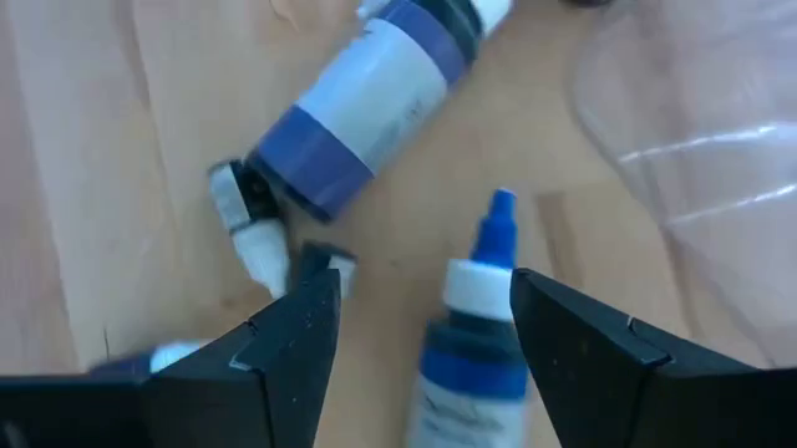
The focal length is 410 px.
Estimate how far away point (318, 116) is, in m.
0.13
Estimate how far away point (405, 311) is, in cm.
14.6
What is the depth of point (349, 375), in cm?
14.5
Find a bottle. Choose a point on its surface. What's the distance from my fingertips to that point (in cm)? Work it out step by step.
Where the fingertips would meet: at (436, 291), depth ≈ 10.9 cm
Bottle: at (355, 117), depth ≈ 12.9 cm
Ahead = object depth - fingertip depth = 12.9 - 10.9 = 2.0 cm
Right of the fingertips ≈ -2.4 cm
Down from the fingertips ≈ -5.2 cm
Distance = sqrt(ahead^2 + right^2 + down^2) = sqrt(2.0^2 + (-2.4)^2 + (-5.2)^2) = 6.1 cm
